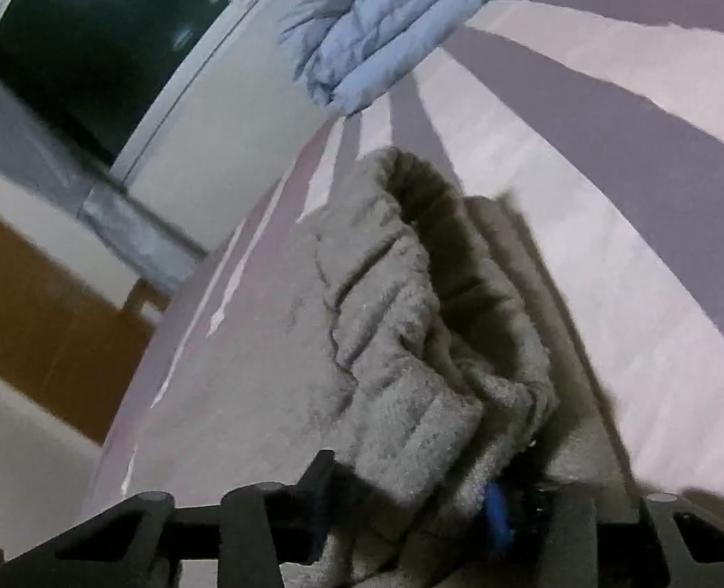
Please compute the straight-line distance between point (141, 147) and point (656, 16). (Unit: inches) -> 72.1 inches
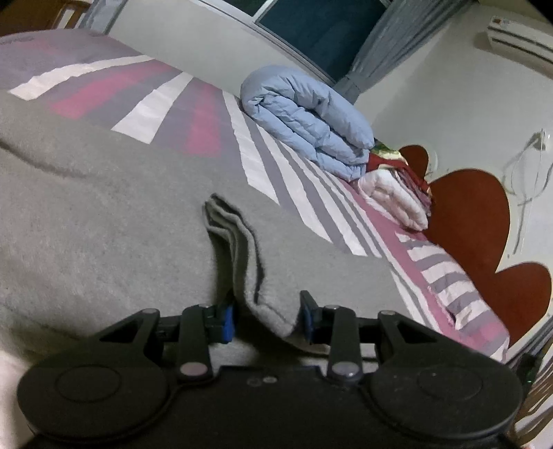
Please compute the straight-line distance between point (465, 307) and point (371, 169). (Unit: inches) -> 25.6 inches
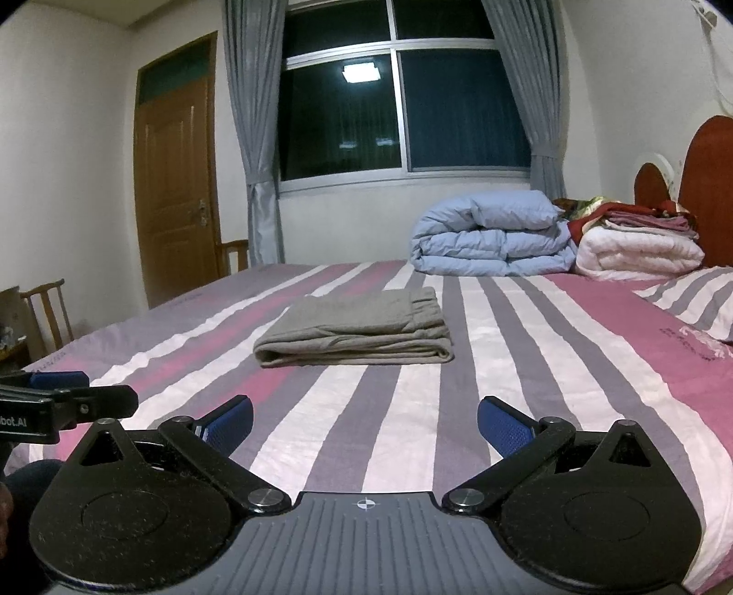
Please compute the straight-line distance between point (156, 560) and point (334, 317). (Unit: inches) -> 19.5 inches
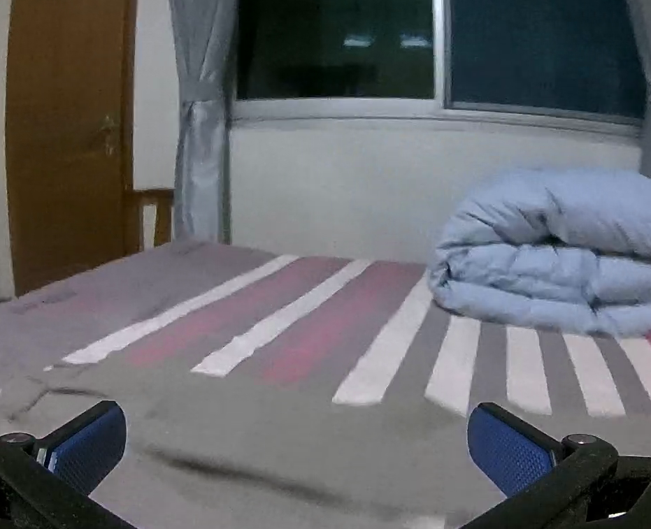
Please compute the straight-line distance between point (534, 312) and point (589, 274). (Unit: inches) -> 5.0 inches
